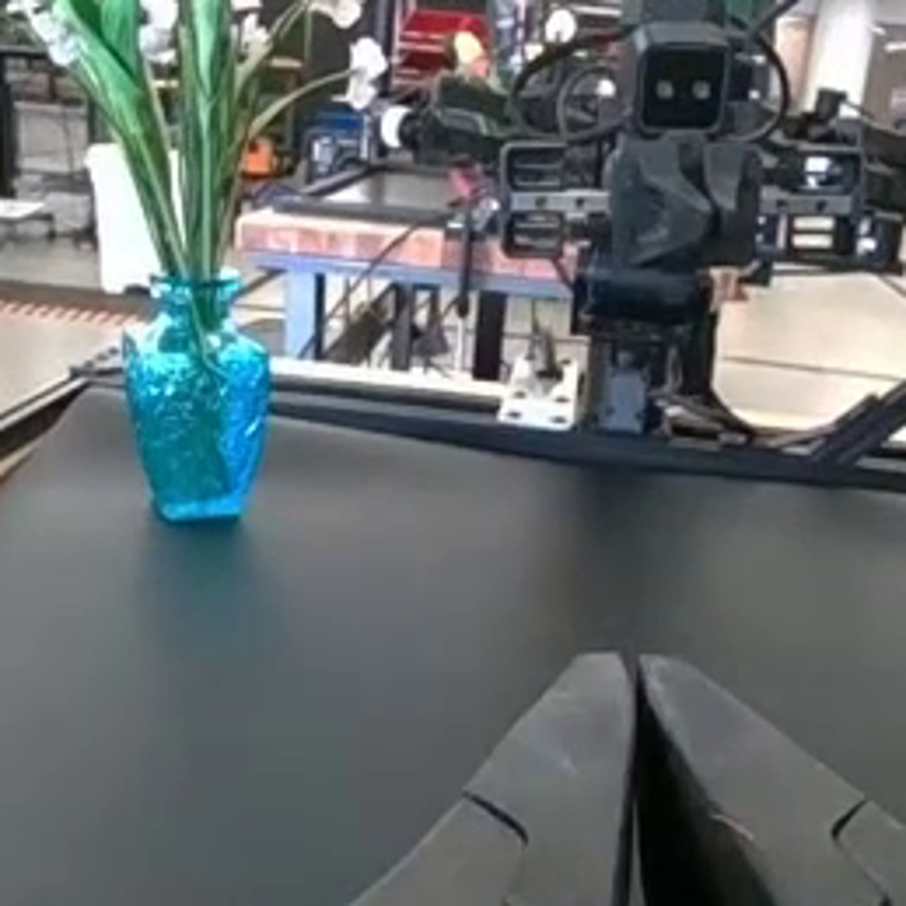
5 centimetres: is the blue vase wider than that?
yes
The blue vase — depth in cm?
57.6 centimetres
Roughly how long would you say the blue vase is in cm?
12.4 centimetres
